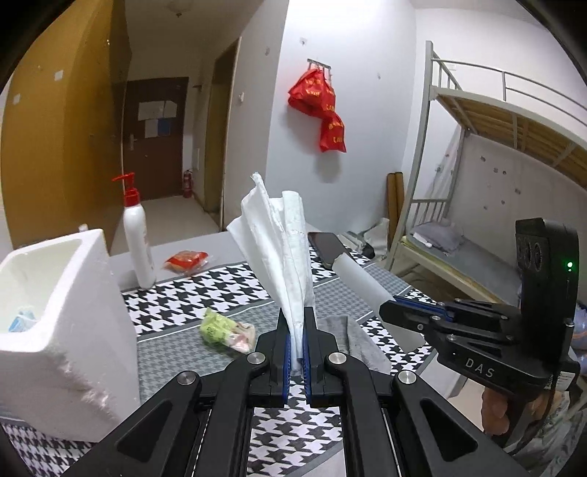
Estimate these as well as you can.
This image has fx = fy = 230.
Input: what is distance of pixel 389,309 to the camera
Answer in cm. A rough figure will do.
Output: The z-distance from the camera to pixel 389,309 is 17 cm.
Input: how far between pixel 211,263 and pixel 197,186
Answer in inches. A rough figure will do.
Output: The Euclidean distance from pixel 211,263 to pixel 197,186 measures 120 in.
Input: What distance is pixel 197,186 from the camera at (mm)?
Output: The z-distance from the camera to pixel 197,186 is 3022 mm.
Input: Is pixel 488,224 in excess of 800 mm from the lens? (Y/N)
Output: Y
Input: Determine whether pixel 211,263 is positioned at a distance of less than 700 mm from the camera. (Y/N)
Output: Y
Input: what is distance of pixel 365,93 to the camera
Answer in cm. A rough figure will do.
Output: Measured from the camera, pixel 365,93 is 143 cm away.
